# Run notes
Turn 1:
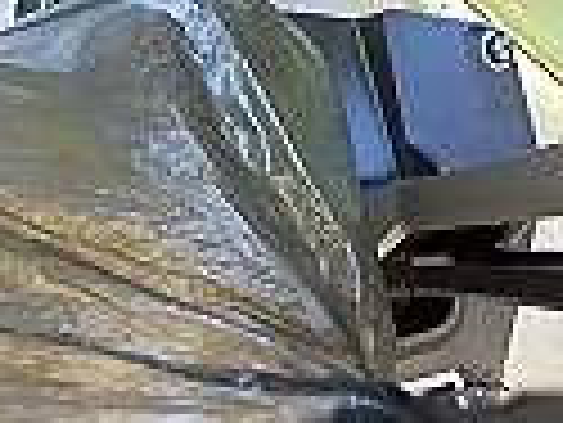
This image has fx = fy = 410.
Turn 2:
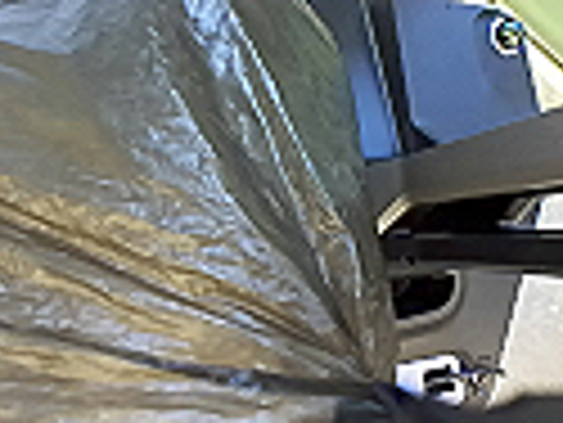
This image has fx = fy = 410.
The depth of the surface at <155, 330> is 0.118 m.
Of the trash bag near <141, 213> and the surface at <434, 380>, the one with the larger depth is the surface at <434, 380>.
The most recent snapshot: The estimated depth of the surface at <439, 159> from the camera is 0.250 m.
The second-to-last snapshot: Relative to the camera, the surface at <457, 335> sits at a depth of 0.488 m.
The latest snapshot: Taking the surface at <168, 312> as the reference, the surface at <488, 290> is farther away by 0.394 m.
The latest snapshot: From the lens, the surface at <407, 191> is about 0.277 m away.
